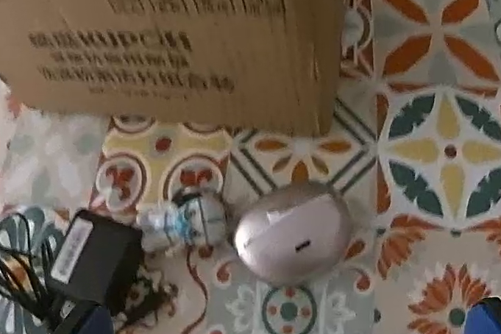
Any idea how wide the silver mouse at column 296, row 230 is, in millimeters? Best guess: 61 mm.
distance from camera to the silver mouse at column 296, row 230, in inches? 8.9 in.
